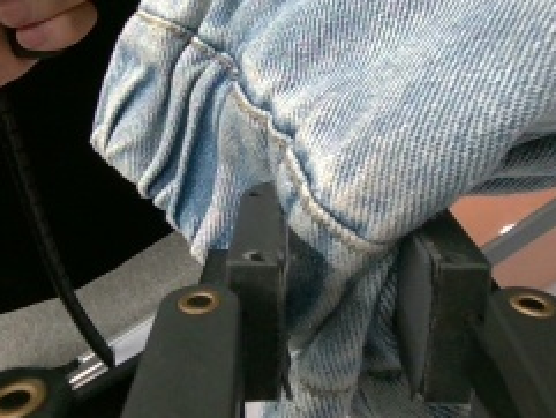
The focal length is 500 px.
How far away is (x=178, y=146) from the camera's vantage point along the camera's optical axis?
0.15m

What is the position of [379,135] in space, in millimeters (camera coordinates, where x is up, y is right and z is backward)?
(12, 17, -82)

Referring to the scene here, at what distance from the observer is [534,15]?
0.07 m

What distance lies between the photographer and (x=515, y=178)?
9.3cm

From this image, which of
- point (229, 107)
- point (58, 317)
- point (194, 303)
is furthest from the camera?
point (58, 317)

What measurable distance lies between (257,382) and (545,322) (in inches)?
1.67

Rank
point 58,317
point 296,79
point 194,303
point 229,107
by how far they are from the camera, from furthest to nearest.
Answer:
point 58,317 → point 229,107 → point 296,79 → point 194,303

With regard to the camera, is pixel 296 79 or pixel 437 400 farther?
pixel 296 79

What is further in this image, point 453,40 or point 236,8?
point 236,8

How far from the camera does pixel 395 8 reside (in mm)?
90

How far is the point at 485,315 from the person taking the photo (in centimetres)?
7.1

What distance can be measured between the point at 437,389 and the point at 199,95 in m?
0.09

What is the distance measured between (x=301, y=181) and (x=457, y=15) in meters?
0.04

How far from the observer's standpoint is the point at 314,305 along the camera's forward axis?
9.1 cm

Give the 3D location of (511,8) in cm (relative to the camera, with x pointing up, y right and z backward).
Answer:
(3.2, 3.7, -7.7)

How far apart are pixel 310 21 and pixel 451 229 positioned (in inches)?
1.96

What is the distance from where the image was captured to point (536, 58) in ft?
0.24

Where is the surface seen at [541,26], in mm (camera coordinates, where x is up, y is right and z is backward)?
(27, 40, -73)

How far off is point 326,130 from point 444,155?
2.2cm

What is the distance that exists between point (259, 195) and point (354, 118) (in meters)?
0.03

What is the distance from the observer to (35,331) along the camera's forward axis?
4.699 feet

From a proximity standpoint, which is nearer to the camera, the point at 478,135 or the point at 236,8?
the point at 478,135

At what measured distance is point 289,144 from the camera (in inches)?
3.82
